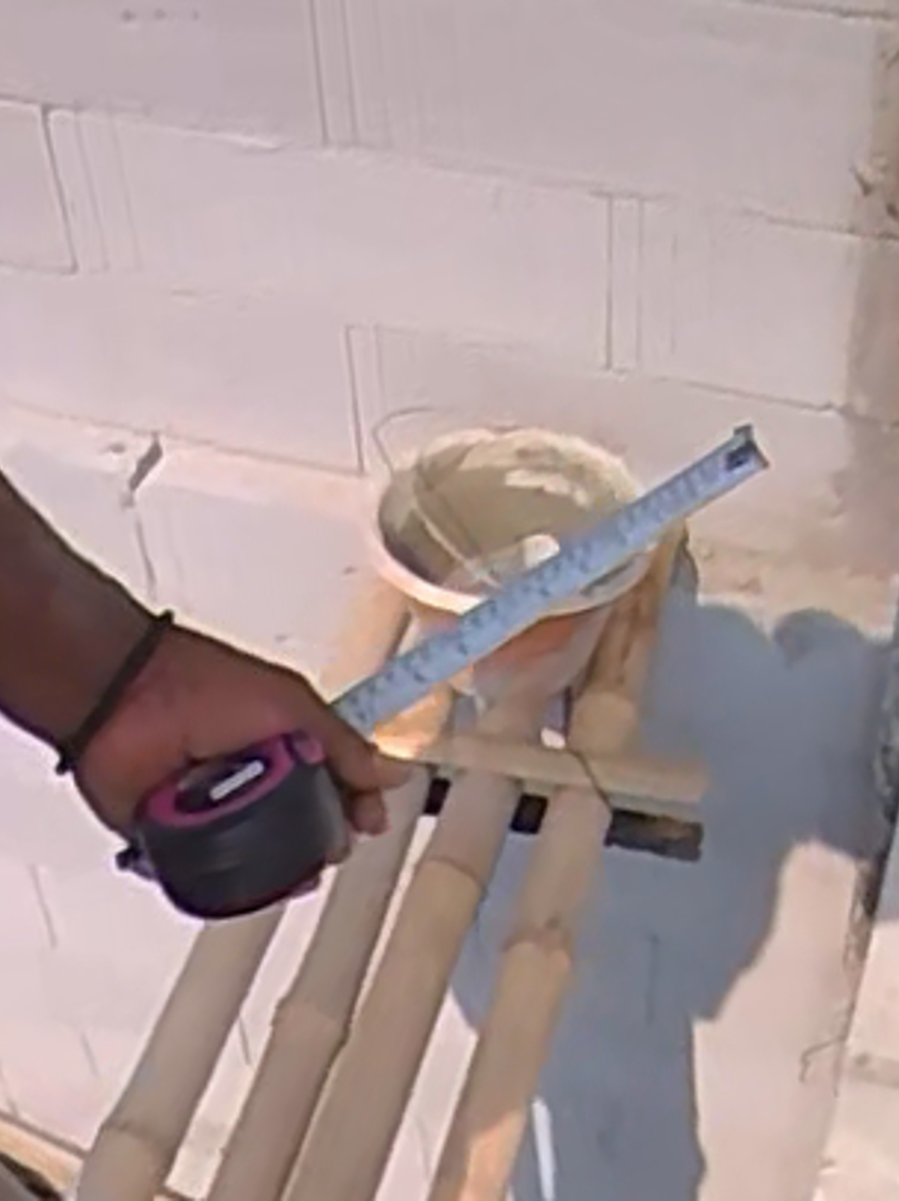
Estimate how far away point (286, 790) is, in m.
0.71
